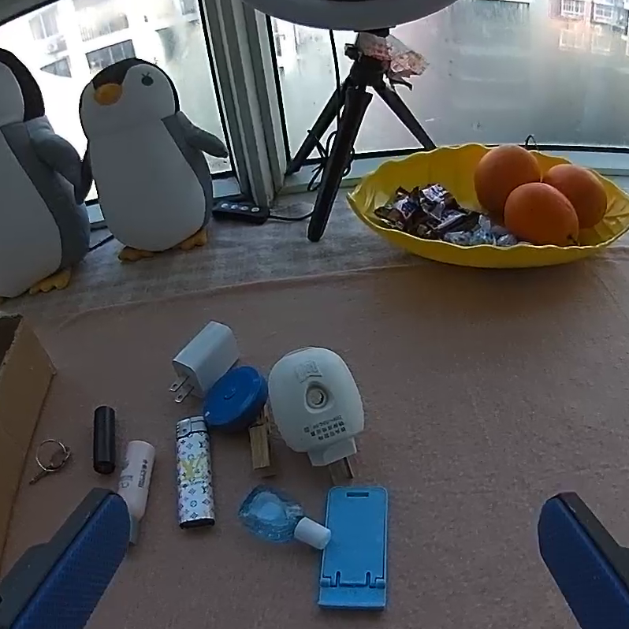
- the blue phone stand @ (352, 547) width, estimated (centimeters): 3.5
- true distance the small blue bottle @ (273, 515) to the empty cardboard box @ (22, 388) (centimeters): 22.9
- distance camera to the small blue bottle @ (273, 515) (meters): 0.266
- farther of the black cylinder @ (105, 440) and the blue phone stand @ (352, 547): black cylinder
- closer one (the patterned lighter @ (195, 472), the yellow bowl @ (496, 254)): patterned lighter
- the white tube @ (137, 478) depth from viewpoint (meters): 0.289
